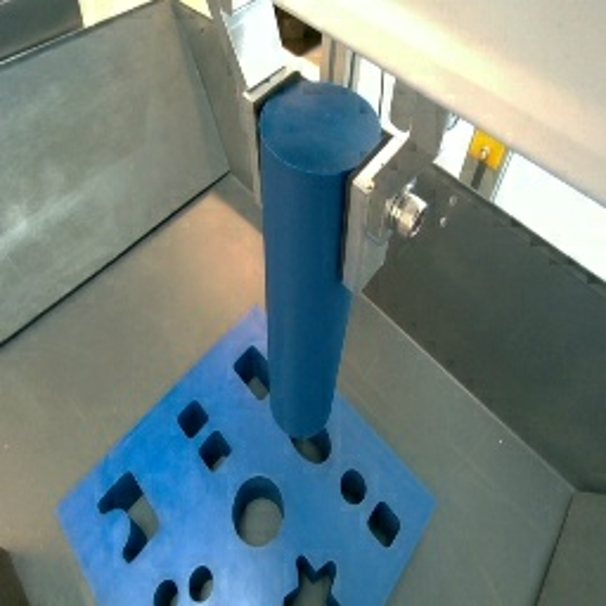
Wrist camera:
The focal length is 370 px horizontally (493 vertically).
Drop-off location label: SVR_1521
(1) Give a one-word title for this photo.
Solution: Insertion
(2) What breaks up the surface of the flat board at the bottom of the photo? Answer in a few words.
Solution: Cut-out holes of various shapes
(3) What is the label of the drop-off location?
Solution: The drop-off location is labelled SVR_1521.
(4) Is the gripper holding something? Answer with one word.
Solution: Yes
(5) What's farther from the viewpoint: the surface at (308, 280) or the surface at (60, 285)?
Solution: surface at (60, 285)
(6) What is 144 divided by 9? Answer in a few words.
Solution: It is 16
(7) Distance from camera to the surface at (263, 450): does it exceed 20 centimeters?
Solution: Yes.
